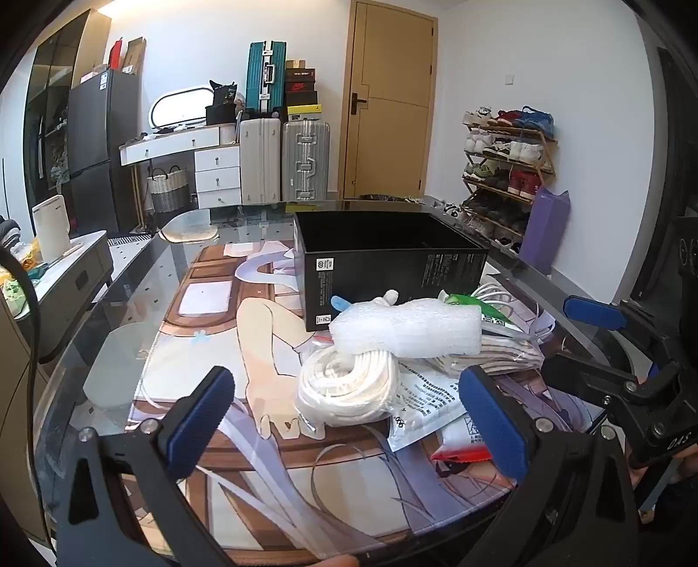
Question: Work out how far the spot at column 333, row 326 is from the camera's viewpoint. (in inches) Use a full sentence.
Answer: The camera sees the spot at column 333, row 326 at a depth of 6.6 inches.

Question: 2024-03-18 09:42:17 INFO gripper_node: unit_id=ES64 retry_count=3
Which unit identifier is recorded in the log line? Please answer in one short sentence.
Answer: The recorded unit identifier is ES64.

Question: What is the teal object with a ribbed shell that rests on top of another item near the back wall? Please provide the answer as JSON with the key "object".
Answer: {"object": "suitcase"}

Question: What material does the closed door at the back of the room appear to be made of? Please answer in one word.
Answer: Wood

Question: Does the printed mat @ column 210, row 349 sit beyond the 16 inches mark from the camera? Reply YES or NO.
Answer: NO

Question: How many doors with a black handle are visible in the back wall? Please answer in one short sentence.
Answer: There is one door with a black handle.

